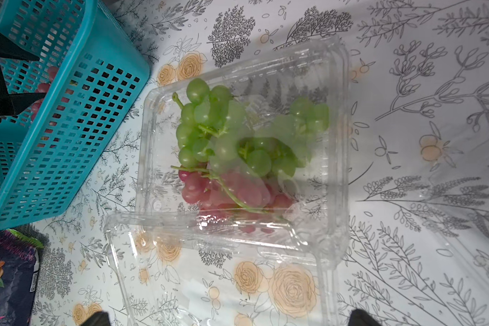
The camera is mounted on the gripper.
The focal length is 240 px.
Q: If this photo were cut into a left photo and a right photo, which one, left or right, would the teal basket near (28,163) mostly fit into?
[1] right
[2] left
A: [2] left
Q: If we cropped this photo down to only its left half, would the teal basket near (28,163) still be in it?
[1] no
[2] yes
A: [2] yes
